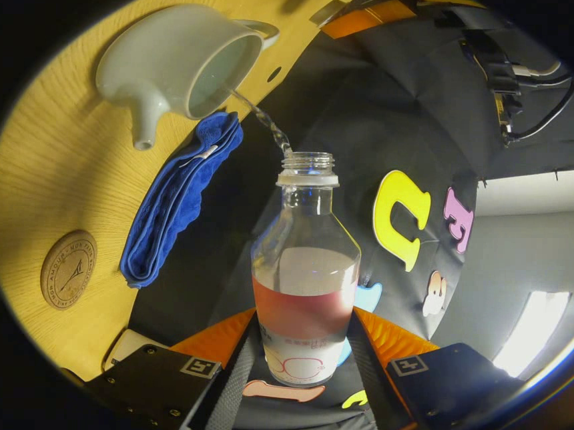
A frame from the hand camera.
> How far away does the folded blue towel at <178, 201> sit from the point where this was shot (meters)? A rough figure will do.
Its depth is about 0.27 meters.
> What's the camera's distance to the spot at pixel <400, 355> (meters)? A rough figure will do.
About 0.07 meters.
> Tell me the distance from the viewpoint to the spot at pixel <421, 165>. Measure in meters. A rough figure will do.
That's 0.67 meters.
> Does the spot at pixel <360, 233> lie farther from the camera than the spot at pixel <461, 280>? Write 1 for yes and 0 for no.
0
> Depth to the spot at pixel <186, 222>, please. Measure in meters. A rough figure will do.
The spot at pixel <186, 222> sits about 0.36 meters away.
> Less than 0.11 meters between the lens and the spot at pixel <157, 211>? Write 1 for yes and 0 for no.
0
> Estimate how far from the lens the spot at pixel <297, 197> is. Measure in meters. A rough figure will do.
It's 0.10 meters away.
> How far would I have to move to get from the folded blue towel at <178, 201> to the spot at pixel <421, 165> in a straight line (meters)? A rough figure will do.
Best guess: 0.79 meters.
